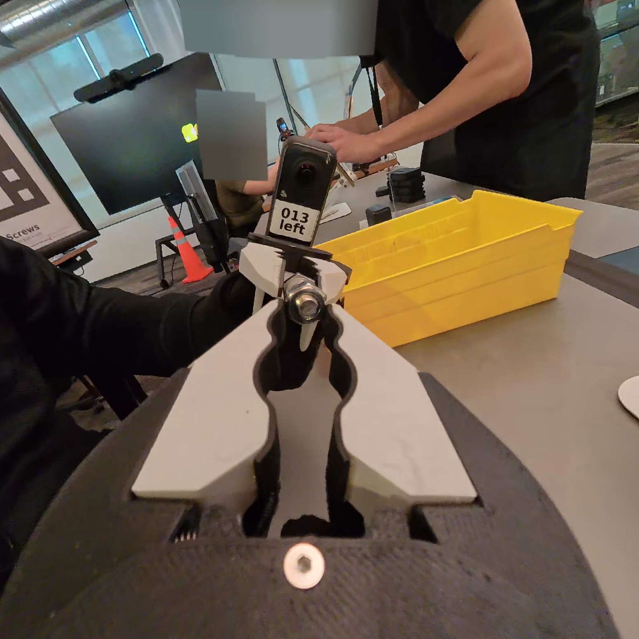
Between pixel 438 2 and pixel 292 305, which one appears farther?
pixel 438 2

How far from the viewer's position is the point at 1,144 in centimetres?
62.6

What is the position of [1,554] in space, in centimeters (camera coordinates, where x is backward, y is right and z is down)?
(-21.0, -22.2, 16.5)

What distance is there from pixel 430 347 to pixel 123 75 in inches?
150.94

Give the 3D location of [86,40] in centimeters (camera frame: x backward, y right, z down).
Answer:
(-410.6, -284.4, -335.1)

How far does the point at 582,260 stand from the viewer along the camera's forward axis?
47.7 centimetres

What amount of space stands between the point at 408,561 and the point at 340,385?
58mm

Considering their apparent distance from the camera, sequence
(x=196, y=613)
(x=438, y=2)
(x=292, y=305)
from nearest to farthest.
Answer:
(x=196, y=613) → (x=292, y=305) → (x=438, y=2)

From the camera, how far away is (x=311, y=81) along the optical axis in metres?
4.574

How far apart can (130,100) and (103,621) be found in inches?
163.81

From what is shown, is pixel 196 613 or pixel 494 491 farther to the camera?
pixel 494 491

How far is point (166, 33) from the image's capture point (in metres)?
3.914

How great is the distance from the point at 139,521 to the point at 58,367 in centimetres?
44.6

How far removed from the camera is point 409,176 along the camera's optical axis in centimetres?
105.7

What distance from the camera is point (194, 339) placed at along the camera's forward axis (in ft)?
1.141

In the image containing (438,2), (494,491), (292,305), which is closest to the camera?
(494,491)

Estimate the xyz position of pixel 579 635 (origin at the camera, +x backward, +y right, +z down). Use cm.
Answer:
(-4.5, 3.6, 4.4)

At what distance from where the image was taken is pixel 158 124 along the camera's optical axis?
3273 millimetres

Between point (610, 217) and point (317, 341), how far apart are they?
574 millimetres

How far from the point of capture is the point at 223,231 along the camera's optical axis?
217.7cm

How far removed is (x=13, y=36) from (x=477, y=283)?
212.77 inches

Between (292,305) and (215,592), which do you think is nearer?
(215,592)

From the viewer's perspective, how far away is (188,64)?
3.110 metres
